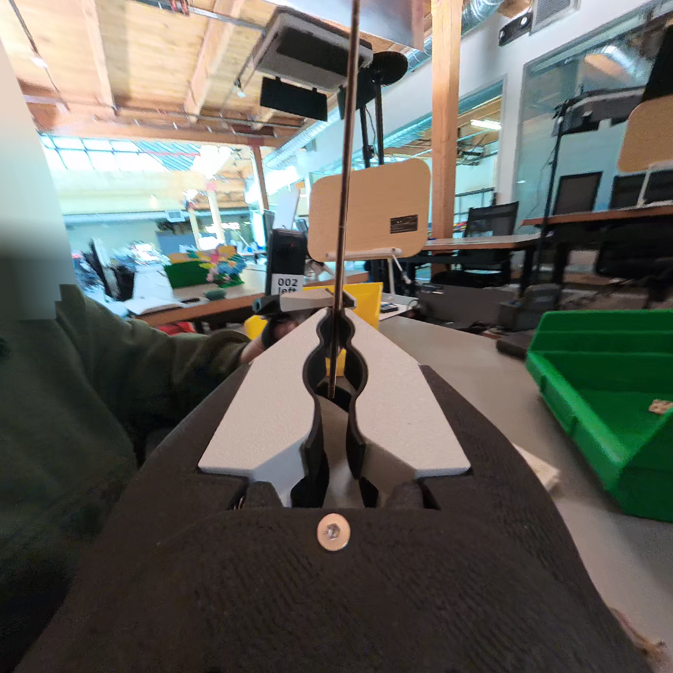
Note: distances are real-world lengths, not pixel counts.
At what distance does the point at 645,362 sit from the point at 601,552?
0.258 m

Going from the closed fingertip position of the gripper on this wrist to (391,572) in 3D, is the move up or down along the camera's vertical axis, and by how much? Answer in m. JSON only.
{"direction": "down", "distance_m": 0.051}

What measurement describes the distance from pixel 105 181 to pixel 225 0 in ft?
11.374

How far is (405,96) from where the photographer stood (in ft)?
14.177

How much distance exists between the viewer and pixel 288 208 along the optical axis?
46.02 inches

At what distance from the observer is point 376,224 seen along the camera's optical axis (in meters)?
0.744

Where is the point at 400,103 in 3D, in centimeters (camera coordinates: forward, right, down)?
(441.6, 100.0, -364.8)

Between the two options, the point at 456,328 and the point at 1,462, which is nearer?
the point at 1,462

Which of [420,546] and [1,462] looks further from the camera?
[1,462]

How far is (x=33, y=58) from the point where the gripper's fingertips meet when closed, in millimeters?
5825

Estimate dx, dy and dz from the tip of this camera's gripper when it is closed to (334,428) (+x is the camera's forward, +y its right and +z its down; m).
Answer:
(0.188, -0.002, 0.125)

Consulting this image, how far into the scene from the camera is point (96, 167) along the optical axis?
15.597ft

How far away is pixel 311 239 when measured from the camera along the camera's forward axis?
32.67 inches

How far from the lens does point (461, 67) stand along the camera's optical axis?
350.0 centimetres

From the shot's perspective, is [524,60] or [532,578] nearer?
[532,578]

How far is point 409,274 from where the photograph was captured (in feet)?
9.003

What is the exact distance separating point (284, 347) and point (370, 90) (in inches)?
39.46

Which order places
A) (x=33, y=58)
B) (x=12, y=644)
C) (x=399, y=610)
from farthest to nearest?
1. (x=33, y=58)
2. (x=12, y=644)
3. (x=399, y=610)

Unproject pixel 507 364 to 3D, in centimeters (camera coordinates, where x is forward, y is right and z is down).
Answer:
(44.5, 26.9, 4.4)

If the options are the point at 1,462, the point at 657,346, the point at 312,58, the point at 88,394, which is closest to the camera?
the point at 1,462

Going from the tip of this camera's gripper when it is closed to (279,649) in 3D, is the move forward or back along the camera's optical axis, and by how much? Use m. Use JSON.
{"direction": "back", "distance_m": 0.115}

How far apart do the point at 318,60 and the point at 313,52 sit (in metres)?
0.032

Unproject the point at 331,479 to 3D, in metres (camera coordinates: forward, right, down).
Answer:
(0.271, -0.005, 0.137)

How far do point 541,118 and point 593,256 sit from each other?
1.654 meters

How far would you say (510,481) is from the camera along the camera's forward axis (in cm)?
6.2

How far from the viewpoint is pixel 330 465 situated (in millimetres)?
287

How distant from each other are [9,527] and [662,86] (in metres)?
1.879
